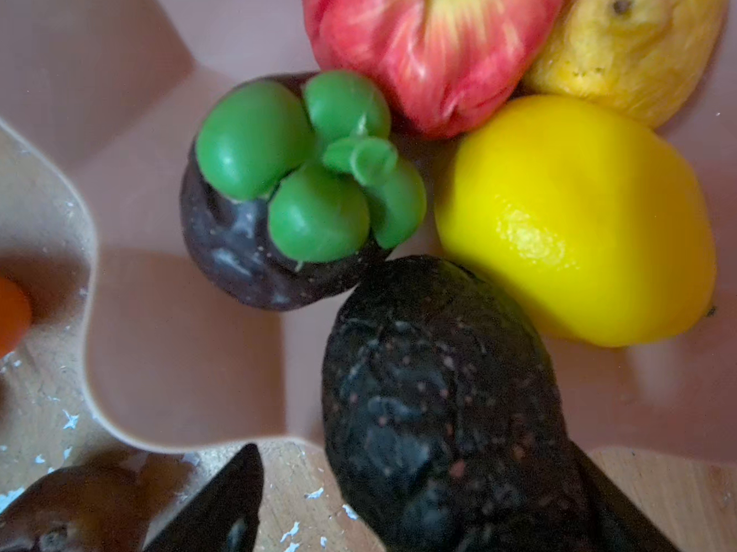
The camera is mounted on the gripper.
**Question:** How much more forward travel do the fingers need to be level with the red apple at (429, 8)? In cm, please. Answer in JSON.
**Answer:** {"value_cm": 3.3}

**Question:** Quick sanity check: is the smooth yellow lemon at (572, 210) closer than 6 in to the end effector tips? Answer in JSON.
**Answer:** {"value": true}

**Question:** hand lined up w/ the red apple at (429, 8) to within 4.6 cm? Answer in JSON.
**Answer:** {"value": false}

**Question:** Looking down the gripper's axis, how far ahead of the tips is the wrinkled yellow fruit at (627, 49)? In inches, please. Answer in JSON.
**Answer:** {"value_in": 1.9}

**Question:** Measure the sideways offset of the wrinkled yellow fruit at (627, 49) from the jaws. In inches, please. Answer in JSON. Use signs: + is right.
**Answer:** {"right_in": 2.2}

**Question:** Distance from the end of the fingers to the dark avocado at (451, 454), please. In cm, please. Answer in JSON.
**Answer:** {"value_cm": 3.9}

